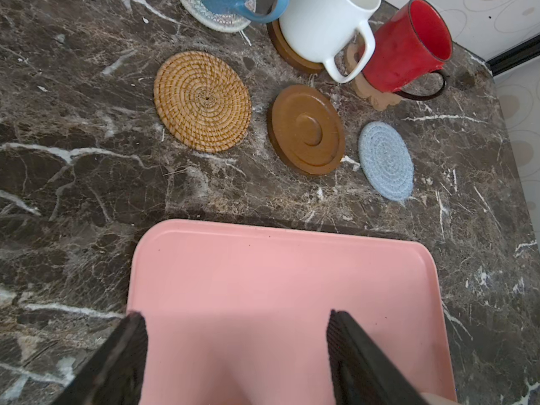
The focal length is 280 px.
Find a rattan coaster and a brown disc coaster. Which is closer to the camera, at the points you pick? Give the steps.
Rattan coaster: at (202, 100), depth: about 29.6 cm
Brown disc coaster: at (305, 128), depth: about 34.6 cm
Comparison: 29.6 < 34.6
Closer to the camera: rattan coaster
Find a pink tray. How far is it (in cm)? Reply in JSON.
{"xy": [236, 292], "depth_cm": 26.1}
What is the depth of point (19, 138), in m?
0.22
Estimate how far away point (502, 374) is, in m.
0.40
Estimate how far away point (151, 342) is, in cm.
22.3
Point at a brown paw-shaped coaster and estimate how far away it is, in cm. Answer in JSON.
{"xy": [381, 100], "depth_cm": 42.8}
